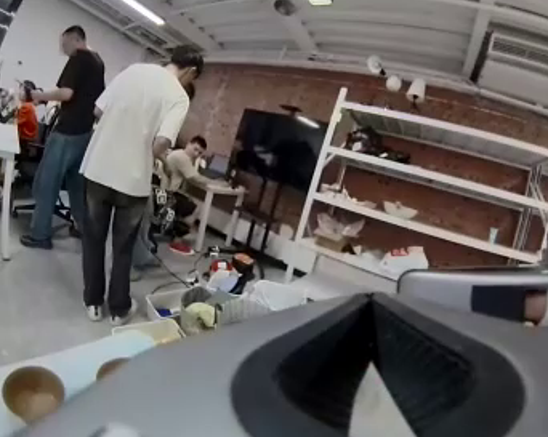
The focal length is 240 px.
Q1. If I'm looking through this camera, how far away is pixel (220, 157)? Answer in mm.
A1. about 2982 mm

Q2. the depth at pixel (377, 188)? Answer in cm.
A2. about 232.6 cm

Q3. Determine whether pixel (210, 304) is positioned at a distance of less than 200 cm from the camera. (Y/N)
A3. Y

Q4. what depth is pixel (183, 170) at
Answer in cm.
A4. about 251.0 cm

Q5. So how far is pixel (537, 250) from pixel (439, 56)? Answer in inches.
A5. about 92.5 in

